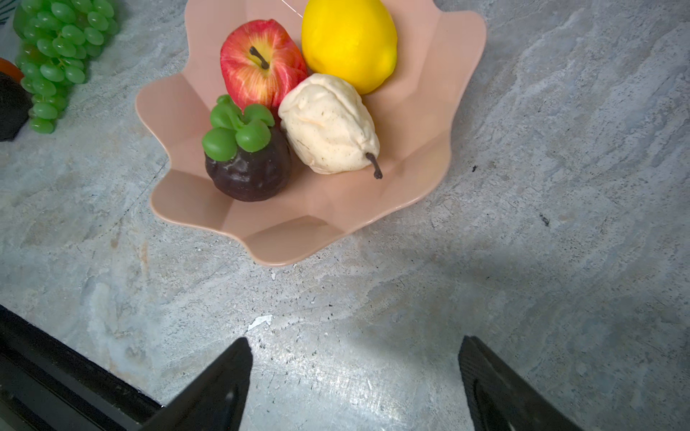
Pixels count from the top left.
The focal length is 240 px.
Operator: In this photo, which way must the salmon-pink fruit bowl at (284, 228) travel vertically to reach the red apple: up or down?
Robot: Up
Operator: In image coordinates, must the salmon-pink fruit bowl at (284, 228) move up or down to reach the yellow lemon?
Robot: Up
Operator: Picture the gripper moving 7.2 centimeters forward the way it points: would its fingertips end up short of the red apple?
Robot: Yep
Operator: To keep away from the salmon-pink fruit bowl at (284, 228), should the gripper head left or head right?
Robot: Right
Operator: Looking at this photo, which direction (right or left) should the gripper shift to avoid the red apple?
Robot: Right
